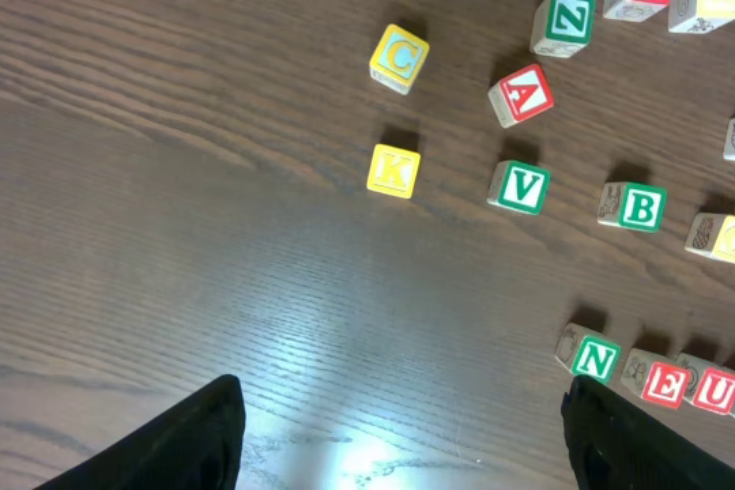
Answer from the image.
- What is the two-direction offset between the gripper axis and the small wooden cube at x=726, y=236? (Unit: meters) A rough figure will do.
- Move 0.23 meters right and 0.06 meters down.
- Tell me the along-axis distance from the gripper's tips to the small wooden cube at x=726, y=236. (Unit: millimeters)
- About 206 millimeters.
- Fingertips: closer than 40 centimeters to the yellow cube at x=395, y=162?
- yep
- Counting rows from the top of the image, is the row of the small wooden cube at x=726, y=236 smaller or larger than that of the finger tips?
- The row number is smaller for the small wooden cube at x=726, y=236.
